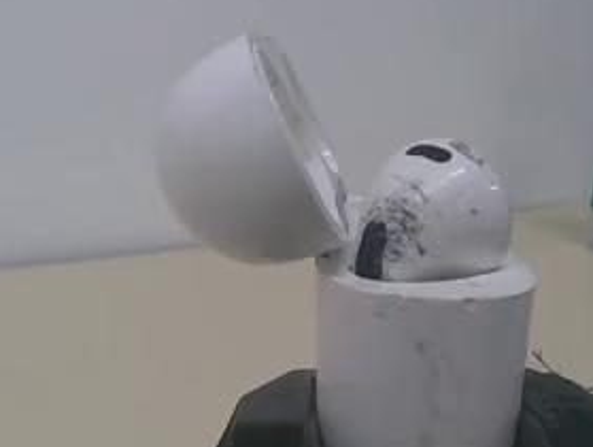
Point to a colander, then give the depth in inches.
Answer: This photo doesn't show any colander.
